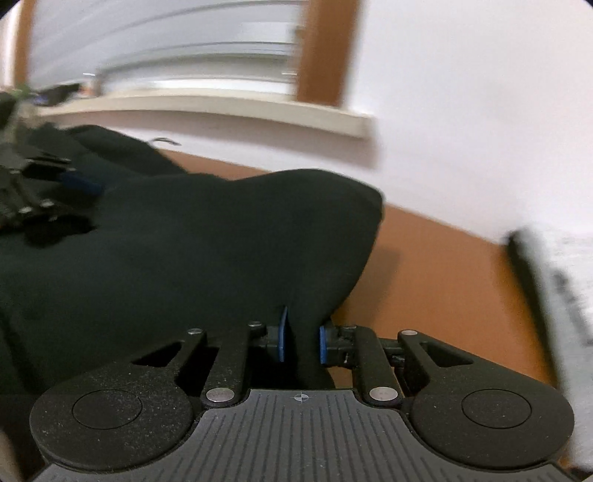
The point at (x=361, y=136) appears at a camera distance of 310 mm.
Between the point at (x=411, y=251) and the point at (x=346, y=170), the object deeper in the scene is the point at (x=346, y=170).
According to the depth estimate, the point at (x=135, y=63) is 367 mm from the camera.
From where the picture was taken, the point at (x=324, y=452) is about 42 mm away.
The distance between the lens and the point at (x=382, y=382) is 63 mm.
